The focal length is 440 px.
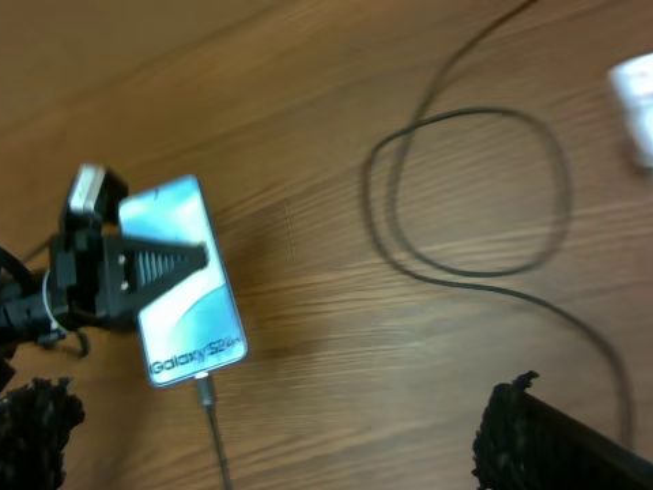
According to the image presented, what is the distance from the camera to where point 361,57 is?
0.540m

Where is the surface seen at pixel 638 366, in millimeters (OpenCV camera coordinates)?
(259, 102, 396)

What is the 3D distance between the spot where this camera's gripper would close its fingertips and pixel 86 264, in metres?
0.274

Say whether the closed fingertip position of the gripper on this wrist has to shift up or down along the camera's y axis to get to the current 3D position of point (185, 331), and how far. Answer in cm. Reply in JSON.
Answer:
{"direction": "down", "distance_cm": 3.0}

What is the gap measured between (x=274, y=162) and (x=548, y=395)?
37.4 cm

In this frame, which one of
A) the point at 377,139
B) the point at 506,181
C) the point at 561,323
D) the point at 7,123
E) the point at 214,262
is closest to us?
the point at 214,262

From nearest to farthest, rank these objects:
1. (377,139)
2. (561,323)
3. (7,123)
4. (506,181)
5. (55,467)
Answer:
1. (55,467)
2. (561,323)
3. (506,181)
4. (377,139)
5. (7,123)

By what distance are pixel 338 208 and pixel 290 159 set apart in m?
0.090

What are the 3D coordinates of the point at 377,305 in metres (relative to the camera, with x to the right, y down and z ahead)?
(0.052, 0.063, 0.468)

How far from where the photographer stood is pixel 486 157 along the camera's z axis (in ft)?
1.544

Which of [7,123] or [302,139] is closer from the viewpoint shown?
[302,139]

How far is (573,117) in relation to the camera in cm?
45.5

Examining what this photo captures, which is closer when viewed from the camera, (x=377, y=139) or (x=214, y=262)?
(x=214, y=262)

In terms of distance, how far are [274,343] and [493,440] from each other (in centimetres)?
41.1

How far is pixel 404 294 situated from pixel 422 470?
16.5 centimetres

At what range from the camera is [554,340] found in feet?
1.369

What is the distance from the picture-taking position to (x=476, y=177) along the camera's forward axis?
18.45 inches

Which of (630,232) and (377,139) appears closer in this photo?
(630,232)

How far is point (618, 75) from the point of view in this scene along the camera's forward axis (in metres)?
0.431

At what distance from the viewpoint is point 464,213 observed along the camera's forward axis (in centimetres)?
46.4

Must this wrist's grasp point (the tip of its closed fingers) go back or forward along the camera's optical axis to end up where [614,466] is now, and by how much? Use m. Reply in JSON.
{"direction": "back", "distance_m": 0.029}

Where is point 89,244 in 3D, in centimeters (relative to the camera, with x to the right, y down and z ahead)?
(-17.6, -0.1, 31.1)

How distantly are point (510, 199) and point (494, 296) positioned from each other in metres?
0.097

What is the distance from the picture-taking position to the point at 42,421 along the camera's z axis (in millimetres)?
78

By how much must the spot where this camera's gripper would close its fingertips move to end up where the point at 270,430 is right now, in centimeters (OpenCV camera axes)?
(-5.1, 16.5, 37.5)

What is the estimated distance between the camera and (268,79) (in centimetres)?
57.4

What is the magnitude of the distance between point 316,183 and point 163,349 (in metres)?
0.275
